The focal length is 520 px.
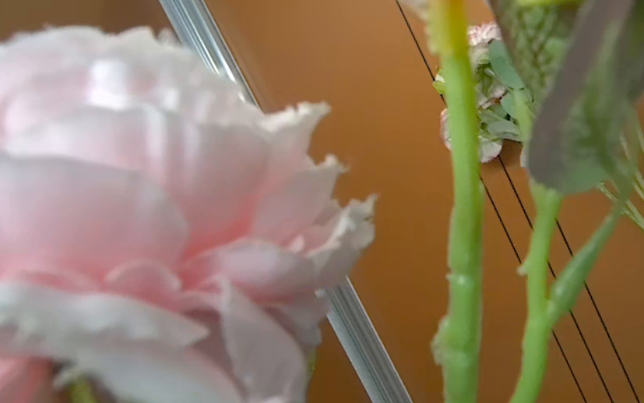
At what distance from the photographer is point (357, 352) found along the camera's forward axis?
89.1 centimetres

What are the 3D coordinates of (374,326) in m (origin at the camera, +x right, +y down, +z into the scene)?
(0.094, 0.196, 0.893)

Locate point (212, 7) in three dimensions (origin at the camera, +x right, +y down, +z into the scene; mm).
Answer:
(-154, -281, 879)

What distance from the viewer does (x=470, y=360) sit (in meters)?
0.08

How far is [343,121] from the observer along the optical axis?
2.548 feet

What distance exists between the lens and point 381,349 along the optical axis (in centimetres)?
89.4

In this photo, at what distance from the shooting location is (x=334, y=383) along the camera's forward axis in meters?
0.87

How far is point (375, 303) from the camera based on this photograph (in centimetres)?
87.0

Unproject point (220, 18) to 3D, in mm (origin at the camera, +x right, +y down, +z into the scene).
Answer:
(-142, -265, 874)

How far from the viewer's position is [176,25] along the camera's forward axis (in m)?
0.89

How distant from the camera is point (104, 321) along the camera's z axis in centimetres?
7.4

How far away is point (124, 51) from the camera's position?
0.292ft
